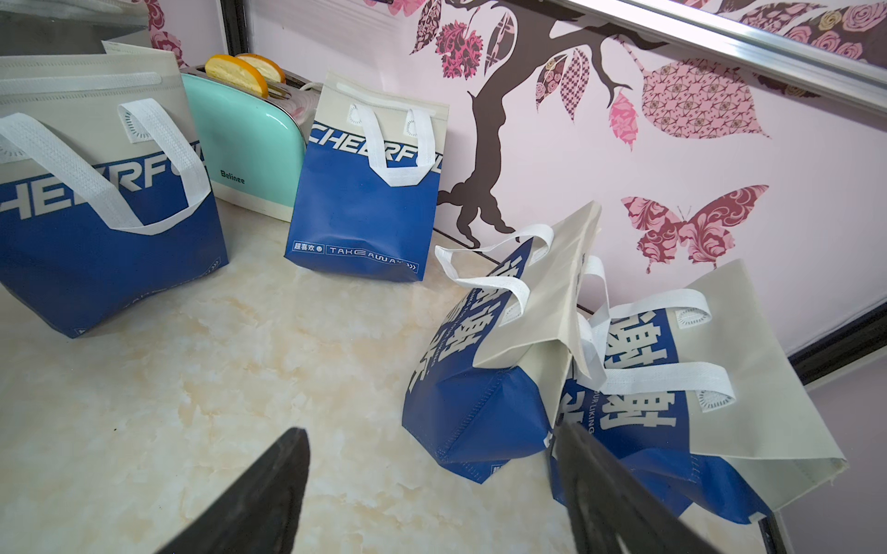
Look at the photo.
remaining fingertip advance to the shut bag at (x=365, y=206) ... 36 centimetres
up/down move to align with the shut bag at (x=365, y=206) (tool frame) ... down: 4 centimetres
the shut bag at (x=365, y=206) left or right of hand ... left
